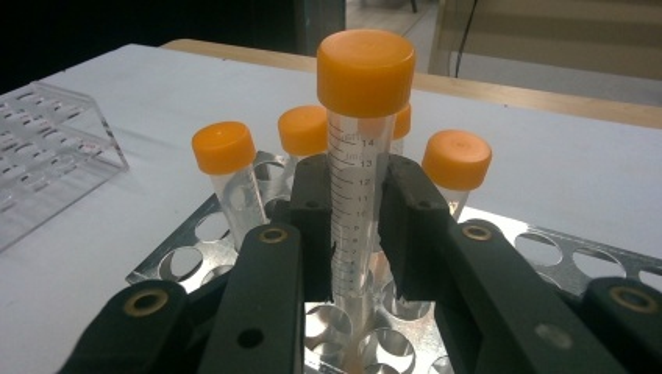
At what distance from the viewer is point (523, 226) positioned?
0.157m

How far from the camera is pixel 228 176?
12.2cm

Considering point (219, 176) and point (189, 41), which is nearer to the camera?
point (219, 176)

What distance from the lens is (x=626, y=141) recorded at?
33.5 centimetres

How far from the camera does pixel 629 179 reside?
291mm

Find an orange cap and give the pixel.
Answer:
(364,72)

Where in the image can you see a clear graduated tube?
[355, 211]

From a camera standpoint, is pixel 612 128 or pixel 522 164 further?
pixel 612 128

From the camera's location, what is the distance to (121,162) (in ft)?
1.036

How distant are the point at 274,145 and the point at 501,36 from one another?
4.551 ft

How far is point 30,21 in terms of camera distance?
741mm

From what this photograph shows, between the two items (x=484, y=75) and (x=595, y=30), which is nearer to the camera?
(x=595, y=30)

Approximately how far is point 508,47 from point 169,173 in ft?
4.865

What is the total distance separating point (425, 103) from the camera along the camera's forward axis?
403 mm

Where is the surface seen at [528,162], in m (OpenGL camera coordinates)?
(0.184, 0.022, -0.313)

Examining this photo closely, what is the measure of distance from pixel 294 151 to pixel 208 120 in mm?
290

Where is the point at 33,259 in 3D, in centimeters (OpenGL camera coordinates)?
(-21.2, -5.2, -24.1)

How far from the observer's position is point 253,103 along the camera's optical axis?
41.1 cm

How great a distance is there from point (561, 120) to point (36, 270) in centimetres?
49.2
